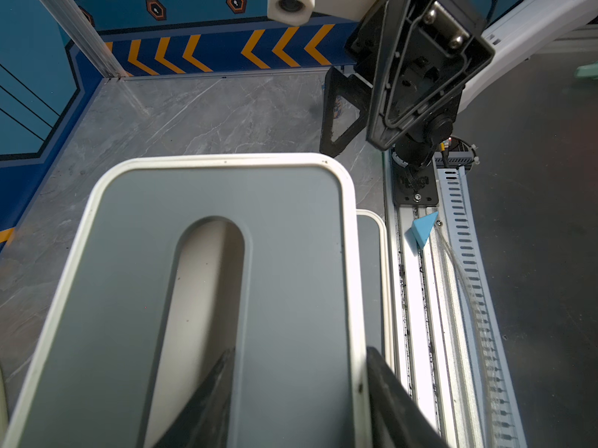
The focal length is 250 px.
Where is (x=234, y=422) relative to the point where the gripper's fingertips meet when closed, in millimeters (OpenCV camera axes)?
(-22, 12, -12)

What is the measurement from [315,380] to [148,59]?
87.6cm

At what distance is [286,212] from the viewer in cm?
11.0

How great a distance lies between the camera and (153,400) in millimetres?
89

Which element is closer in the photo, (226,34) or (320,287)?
(320,287)

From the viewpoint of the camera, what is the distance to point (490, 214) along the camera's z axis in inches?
15.71

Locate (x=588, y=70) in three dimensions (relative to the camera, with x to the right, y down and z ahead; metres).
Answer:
(0.551, -0.274, 0.467)

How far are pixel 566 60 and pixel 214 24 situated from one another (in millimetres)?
769

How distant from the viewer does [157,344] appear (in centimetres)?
9.6

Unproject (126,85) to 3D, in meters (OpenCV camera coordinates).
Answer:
(-0.447, -0.338, 0.652)

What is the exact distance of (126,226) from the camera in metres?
0.113

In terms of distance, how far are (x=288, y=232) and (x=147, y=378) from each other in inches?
2.81

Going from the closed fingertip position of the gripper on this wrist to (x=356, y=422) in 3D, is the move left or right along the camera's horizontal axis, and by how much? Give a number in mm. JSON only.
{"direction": "right", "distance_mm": 17}

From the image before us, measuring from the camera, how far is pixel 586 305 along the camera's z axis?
1.094 ft

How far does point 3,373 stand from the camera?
0.393 metres

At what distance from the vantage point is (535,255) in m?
0.366

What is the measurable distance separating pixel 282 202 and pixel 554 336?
426 mm

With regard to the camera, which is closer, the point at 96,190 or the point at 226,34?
the point at 96,190

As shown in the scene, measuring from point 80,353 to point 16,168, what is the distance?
2.253ft

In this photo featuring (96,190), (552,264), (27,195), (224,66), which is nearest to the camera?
(96,190)

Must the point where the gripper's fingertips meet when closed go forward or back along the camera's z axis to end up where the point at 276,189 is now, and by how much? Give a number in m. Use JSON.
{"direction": "forward", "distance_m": 0.018}

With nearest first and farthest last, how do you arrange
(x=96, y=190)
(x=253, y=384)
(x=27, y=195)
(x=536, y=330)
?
(x=253, y=384) → (x=96, y=190) → (x=536, y=330) → (x=27, y=195)

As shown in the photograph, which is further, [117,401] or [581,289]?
[581,289]

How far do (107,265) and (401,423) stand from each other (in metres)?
0.120

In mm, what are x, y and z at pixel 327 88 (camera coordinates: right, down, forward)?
(27, -124, 243)

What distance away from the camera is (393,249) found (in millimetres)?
400

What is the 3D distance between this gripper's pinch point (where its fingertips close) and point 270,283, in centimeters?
3.0
